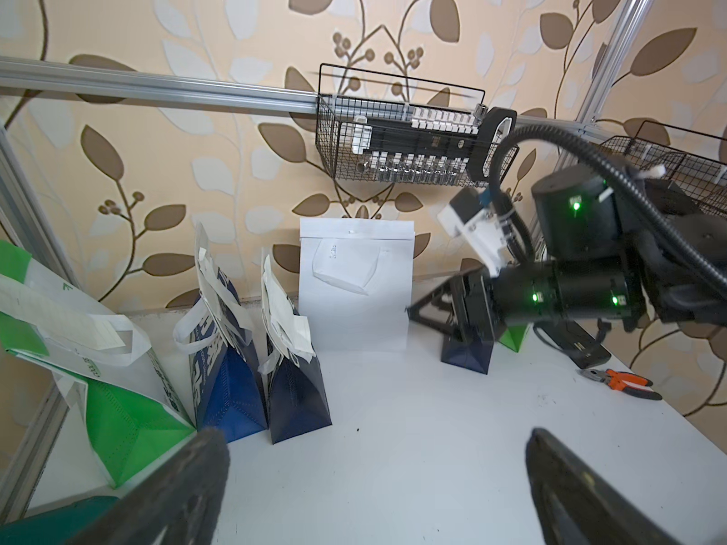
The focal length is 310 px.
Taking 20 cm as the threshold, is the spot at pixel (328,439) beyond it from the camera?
yes
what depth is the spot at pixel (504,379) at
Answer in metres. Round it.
0.63 m
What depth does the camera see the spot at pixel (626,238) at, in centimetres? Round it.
22 cm
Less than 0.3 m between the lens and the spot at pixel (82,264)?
no
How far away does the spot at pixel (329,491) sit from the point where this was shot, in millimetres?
442 mm
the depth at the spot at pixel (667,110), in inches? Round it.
25 in
